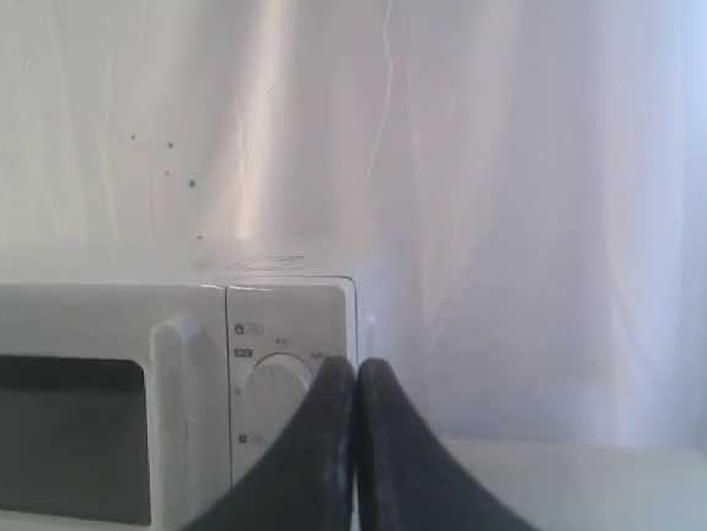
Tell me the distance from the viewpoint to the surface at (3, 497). 19.2 in
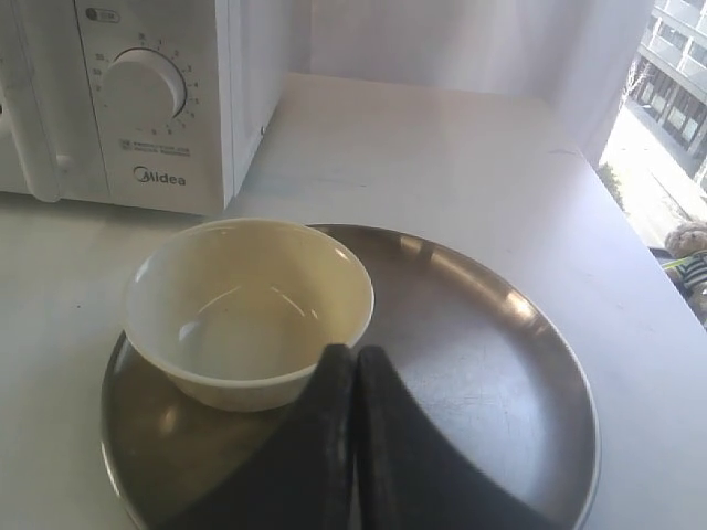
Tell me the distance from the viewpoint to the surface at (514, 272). 16.0 in
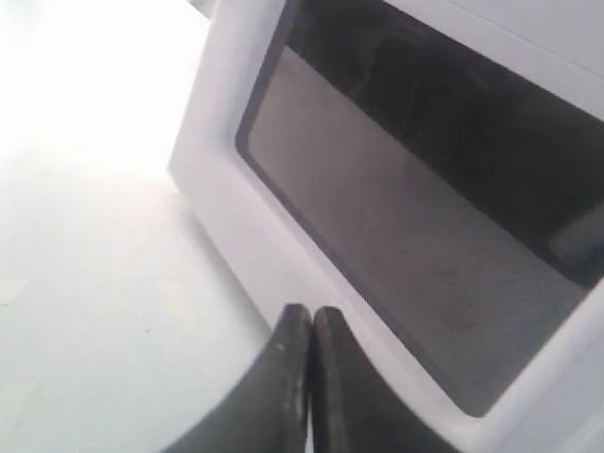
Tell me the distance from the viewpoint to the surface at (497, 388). 8.0 in
